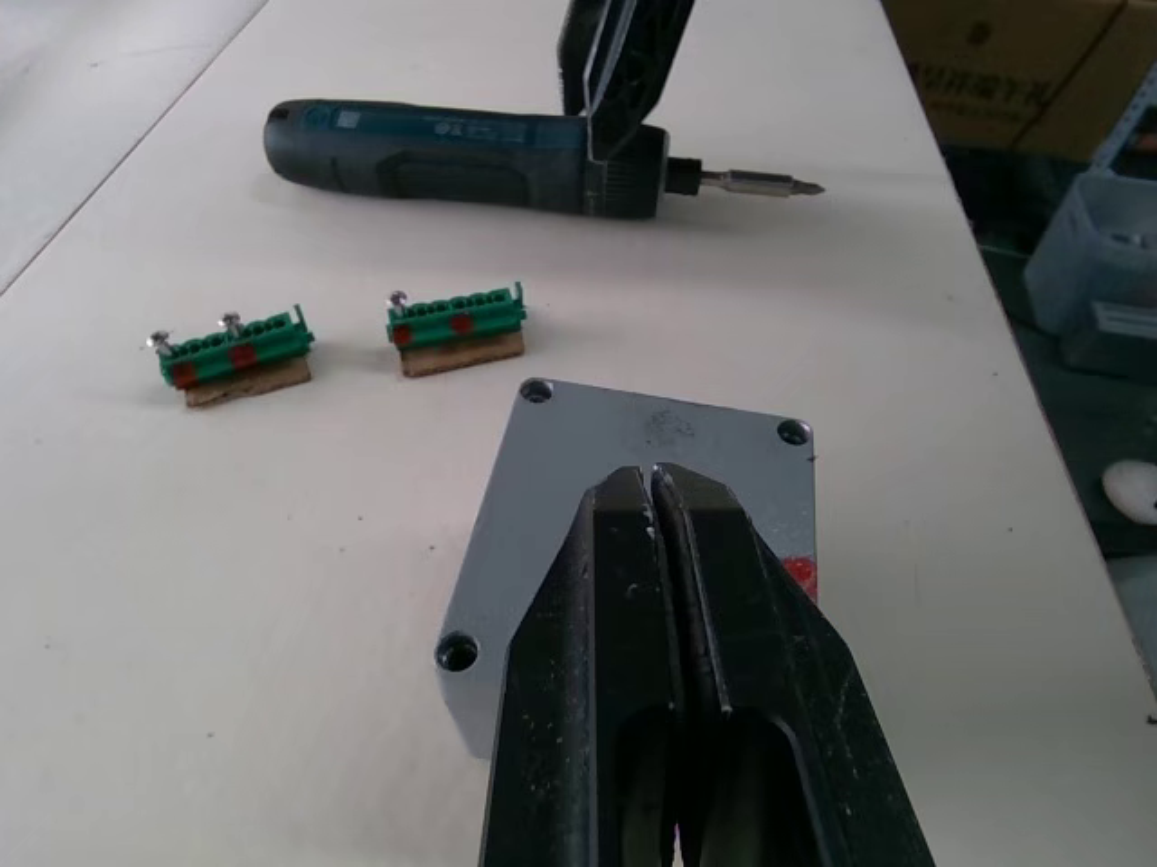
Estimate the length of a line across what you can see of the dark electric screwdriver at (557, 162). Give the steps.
Actual size ≈ 23.8 cm
Opposite edges: (264, 137), (820, 186)
Size in the image = √((820 − 264)² + (186 − 137)²) = 558 px
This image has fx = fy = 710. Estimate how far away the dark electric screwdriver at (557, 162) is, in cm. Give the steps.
Distance from the camera = focal length × actual size ÷ size in the image = 710 × 23.8 ÷ 558 = 30.3 cm
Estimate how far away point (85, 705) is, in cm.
17.8
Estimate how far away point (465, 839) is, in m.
0.16
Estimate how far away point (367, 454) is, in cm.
23.1
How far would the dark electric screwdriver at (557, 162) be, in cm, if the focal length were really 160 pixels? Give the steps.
Distance from the camera = focal length × actual size ÷ size in the image = 160 × 23.8 ÷ 558 = 6.8 cm
